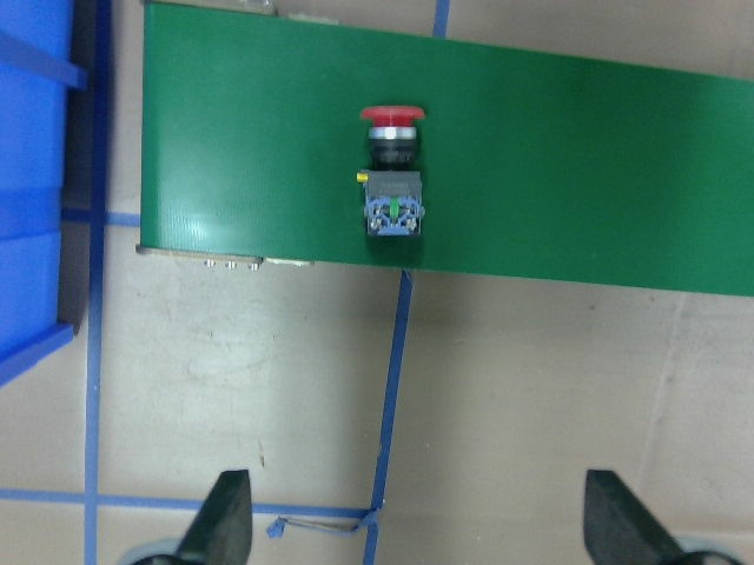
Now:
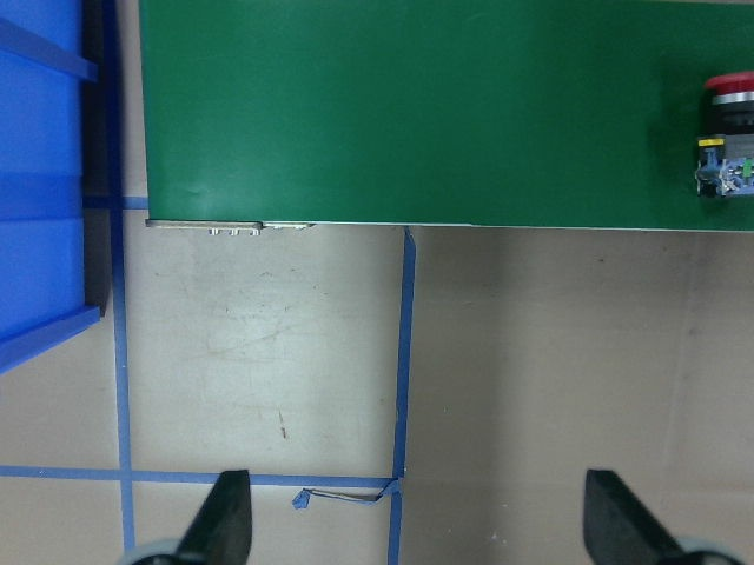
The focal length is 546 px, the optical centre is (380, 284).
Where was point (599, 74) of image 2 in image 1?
[614, 134]
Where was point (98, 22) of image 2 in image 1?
[89, 22]
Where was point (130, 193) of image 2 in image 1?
[114, 208]
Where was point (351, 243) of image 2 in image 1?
[346, 274]
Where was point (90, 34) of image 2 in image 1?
[79, 34]
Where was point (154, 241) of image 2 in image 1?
[138, 261]
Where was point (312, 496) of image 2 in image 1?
[287, 525]
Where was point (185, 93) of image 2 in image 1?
[189, 117]
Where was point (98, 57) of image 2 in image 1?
[88, 62]
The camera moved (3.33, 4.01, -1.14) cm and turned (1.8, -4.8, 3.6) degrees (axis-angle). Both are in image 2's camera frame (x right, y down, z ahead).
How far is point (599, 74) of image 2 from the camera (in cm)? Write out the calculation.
In image 1: (614, 134)
Lens distortion: small
Corrected for the turn = (614, 134) rotated by (-1.8, 4.8, -3.6) degrees = (658, 130)
Disparity in x = 658 - 599 = 59 px
Pixels from centre = 658 - 380 = 278 px
Depth = (focal length × move right - pixels from centre × move ahead) / disparity = (546 × 3.33 - 278 × (-1.14)) / 59 = (1818.18 - (-316.92)) / 59 = 2135.1 / 59 = 36.2 cm
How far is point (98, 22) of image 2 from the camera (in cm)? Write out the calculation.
In image 1: (89, 22)
Lens distortion: small
Corrected for the turn = (89, 22) rotated by (-1.8, 4.8, -3.6) degrees = (135, 69)
Disparity in y = 69 - 22 = 47 px
Pixels from centre = 69 - 284 = -215 px
Depth = (focal length × move down - pixels from centre × move ahead) / disparity = (546 × 4.01 - (-215) × (-1.14)) / 47 = (2189.46 - 245.1) / 47 = 1944.36 / 47 = 41.4 cm
